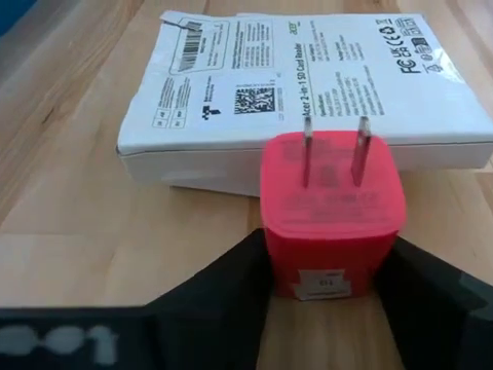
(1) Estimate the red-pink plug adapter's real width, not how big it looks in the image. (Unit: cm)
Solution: around 3.0 cm
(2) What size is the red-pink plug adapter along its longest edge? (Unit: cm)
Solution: around 4.3 cm
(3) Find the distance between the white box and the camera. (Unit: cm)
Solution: around 10.7 cm
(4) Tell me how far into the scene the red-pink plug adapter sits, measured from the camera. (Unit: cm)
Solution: around 7.1 cm
